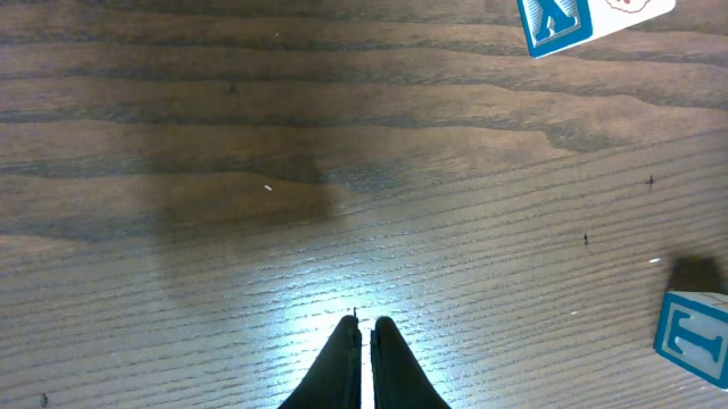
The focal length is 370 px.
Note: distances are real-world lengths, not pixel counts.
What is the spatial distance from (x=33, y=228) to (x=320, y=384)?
106 mm

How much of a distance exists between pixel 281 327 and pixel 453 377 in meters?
0.071

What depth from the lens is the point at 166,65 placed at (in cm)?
11.1

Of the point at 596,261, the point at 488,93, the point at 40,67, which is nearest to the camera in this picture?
the point at 40,67

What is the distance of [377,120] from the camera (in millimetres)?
126

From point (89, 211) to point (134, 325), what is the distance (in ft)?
0.127

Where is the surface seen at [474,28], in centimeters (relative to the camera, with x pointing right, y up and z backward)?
(3.8, 6.2, -12.9)

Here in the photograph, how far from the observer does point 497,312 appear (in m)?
0.147

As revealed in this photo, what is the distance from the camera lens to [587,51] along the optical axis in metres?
0.140

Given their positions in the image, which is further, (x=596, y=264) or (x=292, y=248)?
(x=596, y=264)

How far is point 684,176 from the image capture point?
0.158 m

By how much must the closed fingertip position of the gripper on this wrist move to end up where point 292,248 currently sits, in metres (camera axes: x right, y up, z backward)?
(-0.024, 0.019, -0.031)

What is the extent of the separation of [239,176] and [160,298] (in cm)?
4.7

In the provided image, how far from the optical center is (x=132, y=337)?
0.391 feet

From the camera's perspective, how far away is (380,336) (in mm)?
79

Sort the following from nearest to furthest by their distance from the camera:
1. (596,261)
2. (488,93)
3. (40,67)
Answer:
(40,67), (488,93), (596,261)

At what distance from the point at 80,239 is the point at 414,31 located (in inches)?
4.95

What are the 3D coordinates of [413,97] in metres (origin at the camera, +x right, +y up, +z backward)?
(0.016, 0.037, -0.128)

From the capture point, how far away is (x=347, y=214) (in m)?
0.129

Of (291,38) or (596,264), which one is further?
(596,264)

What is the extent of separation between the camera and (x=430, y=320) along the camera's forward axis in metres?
0.141

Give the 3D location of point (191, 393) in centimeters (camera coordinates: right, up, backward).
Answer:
(-6.0, -6.5, -12.6)

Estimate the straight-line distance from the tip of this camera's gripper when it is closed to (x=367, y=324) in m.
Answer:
0.042

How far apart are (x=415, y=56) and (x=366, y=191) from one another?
0.049 m

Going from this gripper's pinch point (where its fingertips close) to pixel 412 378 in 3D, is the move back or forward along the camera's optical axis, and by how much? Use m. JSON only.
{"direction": "back", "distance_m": 0.033}

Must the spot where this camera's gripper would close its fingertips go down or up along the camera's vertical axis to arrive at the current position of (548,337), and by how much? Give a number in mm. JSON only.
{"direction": "down", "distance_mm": 22}

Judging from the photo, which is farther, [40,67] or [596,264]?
[596,264]
